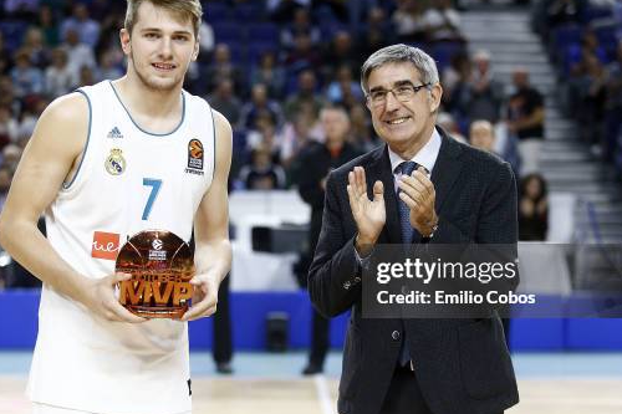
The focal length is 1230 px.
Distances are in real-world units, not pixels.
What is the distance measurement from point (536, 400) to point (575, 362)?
74.5 inches

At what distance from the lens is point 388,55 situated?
3111 millimetres

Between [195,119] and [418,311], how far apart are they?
747mm

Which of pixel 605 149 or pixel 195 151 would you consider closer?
pixel 195 151

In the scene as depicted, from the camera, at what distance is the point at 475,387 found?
3057 mm

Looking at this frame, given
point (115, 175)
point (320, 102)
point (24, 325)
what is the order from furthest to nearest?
point (320, 102), point (24, 325), point (115, 175)

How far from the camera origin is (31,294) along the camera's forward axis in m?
9.59

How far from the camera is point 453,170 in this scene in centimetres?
312

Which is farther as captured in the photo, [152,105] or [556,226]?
[556,226]

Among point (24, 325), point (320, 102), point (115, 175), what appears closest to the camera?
point (115, 175)

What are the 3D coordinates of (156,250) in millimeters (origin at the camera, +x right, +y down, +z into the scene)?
(-354, 100, 2803)

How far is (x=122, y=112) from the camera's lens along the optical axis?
304 cm

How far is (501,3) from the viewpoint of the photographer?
1750cm

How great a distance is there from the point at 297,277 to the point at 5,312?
236cm

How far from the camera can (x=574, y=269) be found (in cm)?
622

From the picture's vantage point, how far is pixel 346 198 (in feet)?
10.4

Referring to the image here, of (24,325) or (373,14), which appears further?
(373,14)

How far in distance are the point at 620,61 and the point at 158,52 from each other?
38.3 feet

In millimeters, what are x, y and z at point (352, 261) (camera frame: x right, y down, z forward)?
(102, 134, 3001)

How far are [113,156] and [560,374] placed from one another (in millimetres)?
6445

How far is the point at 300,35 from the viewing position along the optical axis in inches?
559

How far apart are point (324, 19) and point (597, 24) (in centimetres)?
343

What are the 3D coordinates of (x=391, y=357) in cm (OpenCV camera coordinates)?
(20, 37, 306)
